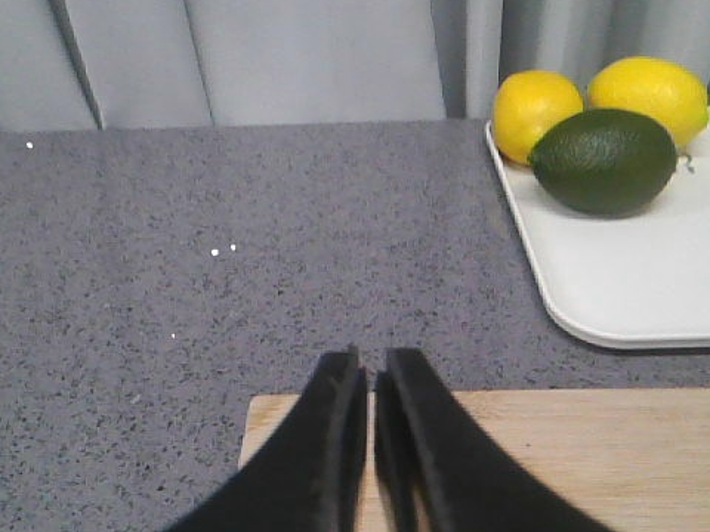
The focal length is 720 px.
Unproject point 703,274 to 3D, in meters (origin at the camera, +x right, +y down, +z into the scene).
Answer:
(0.197, 0.004, 0.410)

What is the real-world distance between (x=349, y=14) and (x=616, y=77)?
7.90 inches

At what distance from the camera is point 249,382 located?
35.8 cm

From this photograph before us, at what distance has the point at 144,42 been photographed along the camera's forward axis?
21.48 inches

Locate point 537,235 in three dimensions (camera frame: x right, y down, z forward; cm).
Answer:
(11.3, -1.9, 44.6)

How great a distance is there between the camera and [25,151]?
0.568 meters

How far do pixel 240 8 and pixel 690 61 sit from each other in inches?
14.06

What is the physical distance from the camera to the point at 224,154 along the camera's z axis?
0.557m

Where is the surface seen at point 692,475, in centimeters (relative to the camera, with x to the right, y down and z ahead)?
(13.3, 8.2, 29.0)

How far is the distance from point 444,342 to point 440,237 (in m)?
0.098

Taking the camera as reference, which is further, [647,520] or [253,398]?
[253,398]

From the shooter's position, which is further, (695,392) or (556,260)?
(556,260)

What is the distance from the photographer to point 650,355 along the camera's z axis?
36.2cm

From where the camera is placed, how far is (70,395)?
1.169 feet

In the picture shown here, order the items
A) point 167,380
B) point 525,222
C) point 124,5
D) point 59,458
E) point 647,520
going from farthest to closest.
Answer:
point 124,5 → point 525,222 → point 167,380 → point 59,458 → point 647,520

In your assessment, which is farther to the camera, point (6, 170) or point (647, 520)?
point (6, 170)

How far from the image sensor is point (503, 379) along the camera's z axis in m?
0.352

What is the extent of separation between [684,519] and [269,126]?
16.90 inches

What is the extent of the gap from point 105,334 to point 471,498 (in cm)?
34.8

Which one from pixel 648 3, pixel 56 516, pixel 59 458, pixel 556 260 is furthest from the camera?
pixel 648 3

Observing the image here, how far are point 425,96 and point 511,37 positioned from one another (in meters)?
0.086

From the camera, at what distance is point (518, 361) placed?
0.362 m

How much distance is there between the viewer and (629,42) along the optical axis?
1.978 feet
